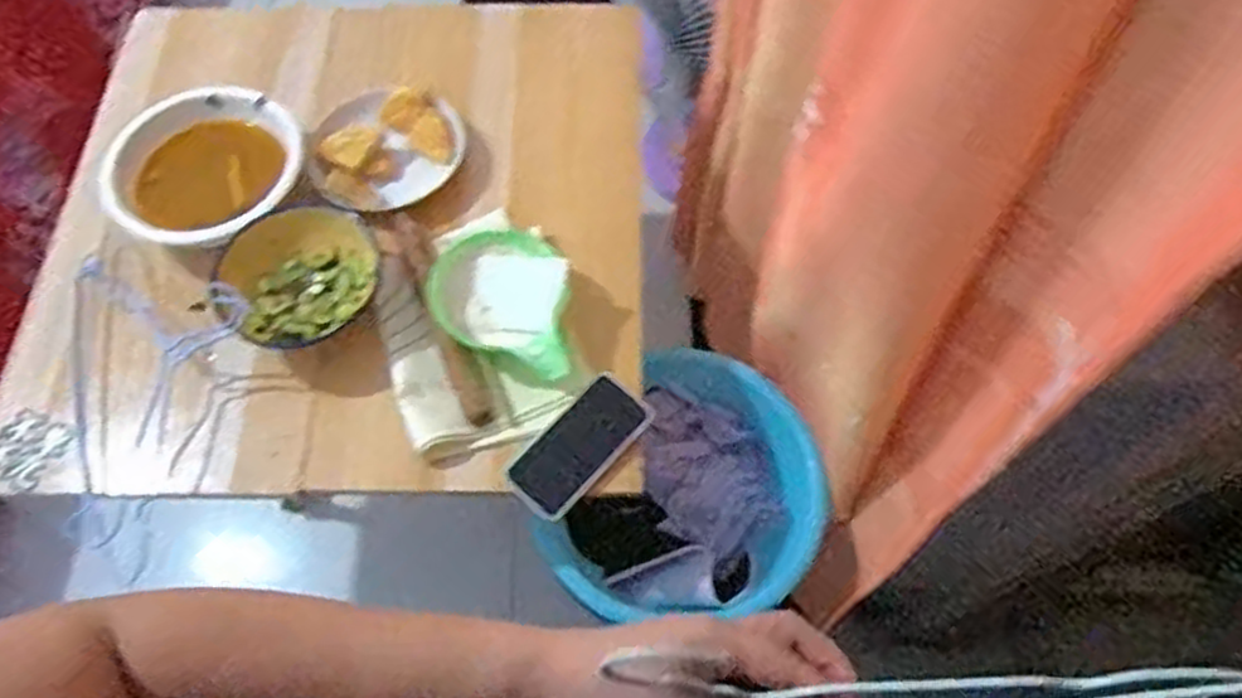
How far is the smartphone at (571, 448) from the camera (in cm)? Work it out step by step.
Opposite edges: (631, 394), (524, 502)
Actual span parallel to the image plane ≈ 15.6 cm
Span in the image = √((631 − 524)² + (502 − 394)²) = 152 px
Focal length ≈ 890 px
Distance = focal length × actual span ÷ span in the image = 890 × 15.6 ÷ 152 = 91.3 cm
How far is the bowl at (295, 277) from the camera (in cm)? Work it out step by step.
Opposite edges: (211, 280), (379, 279)
Actual span parallel to the image plane ≈ 18.0 cm
Span in the image = √((379 − 211)² + (280 − 279)²) = 168 px
Distance = focal length × actual span ÷ span in the image = 890 × 18.0 ÷ 168 = 95.4 cm
